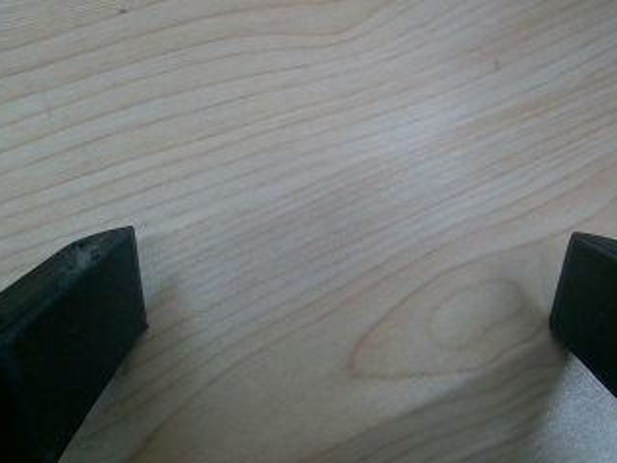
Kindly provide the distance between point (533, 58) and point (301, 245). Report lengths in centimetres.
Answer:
The real-world distance between point (533, 58) and point (301, 245) is approximately 9.6 cm.
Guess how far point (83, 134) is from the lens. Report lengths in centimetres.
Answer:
In this image, the depth of point (83, 134) is roughly 11.8 cm.
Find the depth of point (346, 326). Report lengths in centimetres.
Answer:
The camera is separated from point (346, 326) by 9.6 cm.
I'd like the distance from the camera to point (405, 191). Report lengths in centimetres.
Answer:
Point (405, 191) has a depth from the camera of 11.1 cm.
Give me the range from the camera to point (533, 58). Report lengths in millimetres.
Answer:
Measured from the camera, point (533, 58) is 131 mm away.
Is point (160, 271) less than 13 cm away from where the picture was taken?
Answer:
Yep
